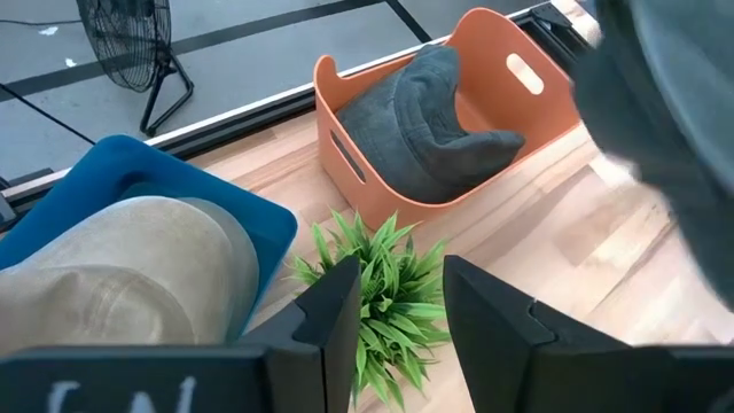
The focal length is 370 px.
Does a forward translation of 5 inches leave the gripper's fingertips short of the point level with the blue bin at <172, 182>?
Yes
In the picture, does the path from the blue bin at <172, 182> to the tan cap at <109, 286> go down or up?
down
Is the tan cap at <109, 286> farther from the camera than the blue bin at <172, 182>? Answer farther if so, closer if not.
closer
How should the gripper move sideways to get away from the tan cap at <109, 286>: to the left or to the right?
right
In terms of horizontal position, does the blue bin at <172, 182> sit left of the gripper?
Yes
